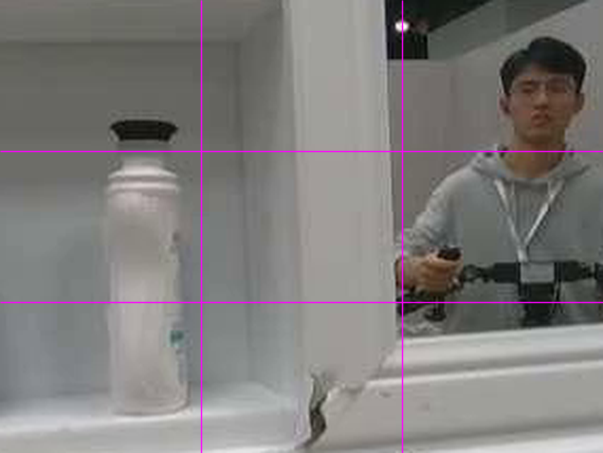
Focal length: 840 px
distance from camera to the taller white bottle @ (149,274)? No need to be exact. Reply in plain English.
About 39 cm from the camera.
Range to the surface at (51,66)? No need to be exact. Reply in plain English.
Approximately 45 cm.
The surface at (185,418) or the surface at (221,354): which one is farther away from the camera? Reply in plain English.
The surface at (221,354) is deeper.
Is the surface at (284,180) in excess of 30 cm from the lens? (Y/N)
Y
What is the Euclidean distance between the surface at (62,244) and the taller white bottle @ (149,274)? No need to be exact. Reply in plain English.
They're about 8 cm apart.
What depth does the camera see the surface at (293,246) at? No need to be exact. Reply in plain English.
Roughly 41 cm.
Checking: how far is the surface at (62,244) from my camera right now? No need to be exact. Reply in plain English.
Looks like 44 cm.
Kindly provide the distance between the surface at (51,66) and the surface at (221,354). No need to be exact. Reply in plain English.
approx 19 cm
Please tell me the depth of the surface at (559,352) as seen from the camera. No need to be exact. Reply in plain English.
It's 43 cm away.
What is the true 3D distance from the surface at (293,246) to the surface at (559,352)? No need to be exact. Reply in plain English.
Straight line: 14 cm.
